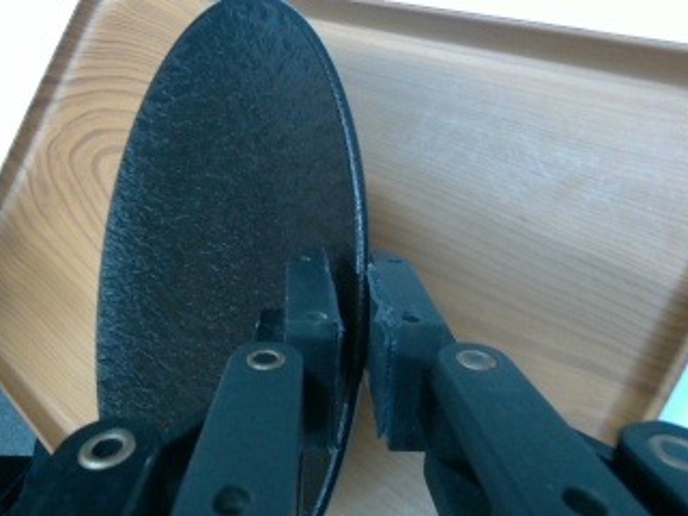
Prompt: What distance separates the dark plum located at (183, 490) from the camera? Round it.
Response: I don't see any dark plum in this image.

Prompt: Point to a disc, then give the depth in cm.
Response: (226, 216), 17 cm

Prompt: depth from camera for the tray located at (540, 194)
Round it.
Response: Approximately 17 cm.

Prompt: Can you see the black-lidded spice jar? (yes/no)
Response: No.

